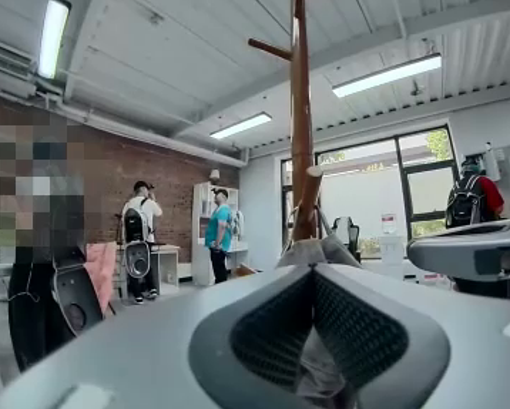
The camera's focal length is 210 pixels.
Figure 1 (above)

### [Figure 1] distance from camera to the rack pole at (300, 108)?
29 cm, roughly.

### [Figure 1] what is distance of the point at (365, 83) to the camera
I'd estimate 174 cm.

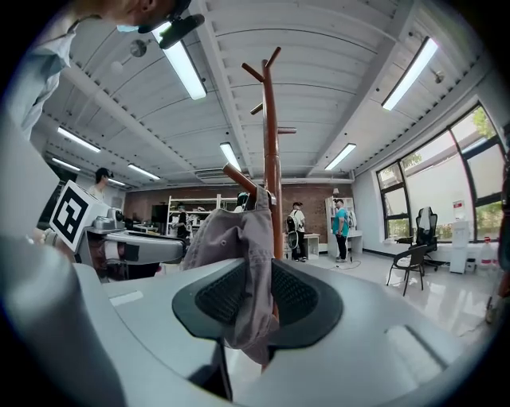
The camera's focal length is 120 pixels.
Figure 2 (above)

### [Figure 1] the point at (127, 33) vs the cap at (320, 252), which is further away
The point at (127, 33) is deeper.

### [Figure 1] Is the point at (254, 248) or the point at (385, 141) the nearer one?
The point at (385, 141) is closer.

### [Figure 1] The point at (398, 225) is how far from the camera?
Its depth is about 313 cm.

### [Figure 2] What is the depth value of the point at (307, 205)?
Maybe 405 cm.

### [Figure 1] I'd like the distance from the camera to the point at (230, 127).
I'd estimate 314 cm.

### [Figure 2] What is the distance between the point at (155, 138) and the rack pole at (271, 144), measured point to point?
roughly 328 cm

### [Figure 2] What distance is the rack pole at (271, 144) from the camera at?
The rack pole at (271, 144) sits about 23 cm away.

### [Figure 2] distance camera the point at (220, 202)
That's 415 cm.

